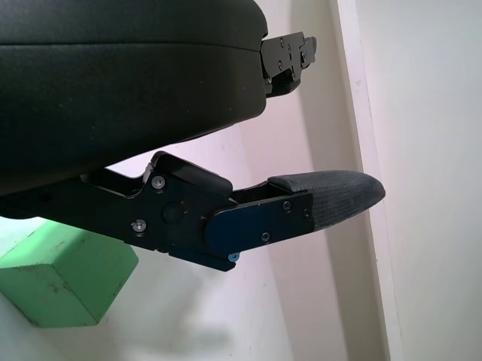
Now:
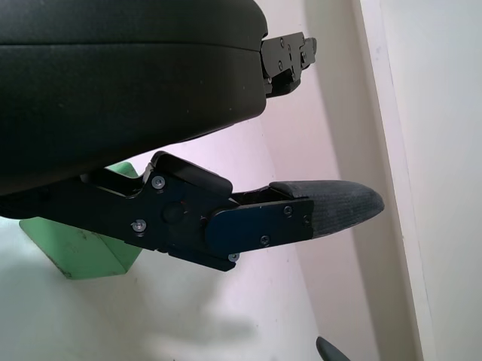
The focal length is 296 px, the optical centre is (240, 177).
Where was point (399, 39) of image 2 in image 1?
[377, 73]
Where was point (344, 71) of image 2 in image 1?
[325, 99]
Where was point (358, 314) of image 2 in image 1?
[332, 335]
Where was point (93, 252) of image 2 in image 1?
[64, 304]
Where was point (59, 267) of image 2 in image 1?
[26, 316]
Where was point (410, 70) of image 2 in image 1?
[387, 102]
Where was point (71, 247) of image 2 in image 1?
[41, 298]
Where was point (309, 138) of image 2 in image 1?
[289, 161]
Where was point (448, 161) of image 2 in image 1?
[420, 190]
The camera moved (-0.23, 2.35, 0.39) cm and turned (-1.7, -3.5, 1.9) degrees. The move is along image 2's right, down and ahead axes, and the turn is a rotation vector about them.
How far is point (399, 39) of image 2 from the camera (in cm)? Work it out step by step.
Same point in image 1: (377, 73)
Lens distortion: small
Corrected for the turn = (377, 73) rotated by (1.7, 3.5, -1.9) degrees = (397, 55)
Shift in y = 55 − 39 = 16 px
Pixels from centre = 55 − 177 = -122 px
Depth = (focal length × move down − pixels from centre × move ahead) ÷ shift = (296 × 2.35 − (-122) × 0.39) ÷ 16 = (695.6 − (-47.58)) ÷ 16 = 743.18 ÷ 16 = 46.4 cm
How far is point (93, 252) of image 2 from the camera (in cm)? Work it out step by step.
Same point in image 1: (64, 304)
Lens distortion: small
Corrected for the turn = (64, 304) rotated by (1.7, 3.5, -1.9) degrees = (93, 295)
Shift in y = 295 − 252 = 43 px
Pixels from centre = 295 − 177 = 118 px
Depth = (focal length × move down − pixels from centre × move ahead) ÷ shift = (296 × 2.35 − 118 × 0.39) ÷ 43 = (695.6 − 46.02) ÷ 43 = 649.58 ÷ 43 = 15.1 cm
